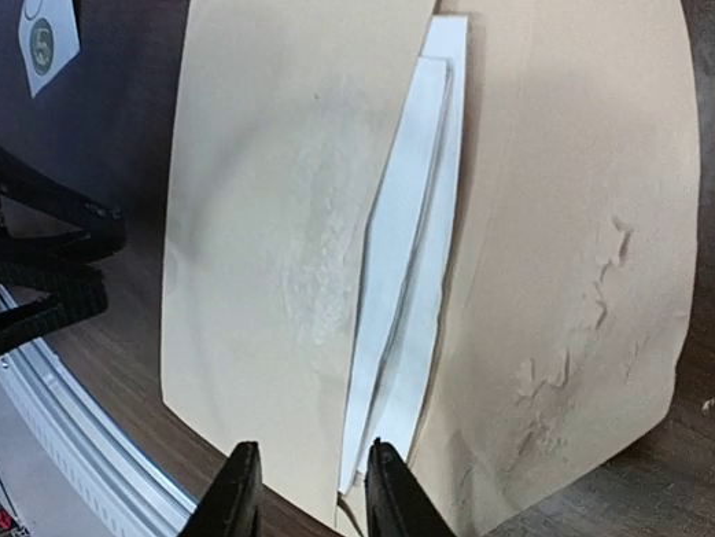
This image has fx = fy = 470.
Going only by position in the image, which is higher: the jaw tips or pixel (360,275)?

pixel (360,275)

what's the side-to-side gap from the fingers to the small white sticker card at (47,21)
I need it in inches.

6 in left

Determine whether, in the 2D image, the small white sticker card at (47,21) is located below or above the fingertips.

above

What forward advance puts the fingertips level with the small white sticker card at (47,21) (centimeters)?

roughly 18 cm

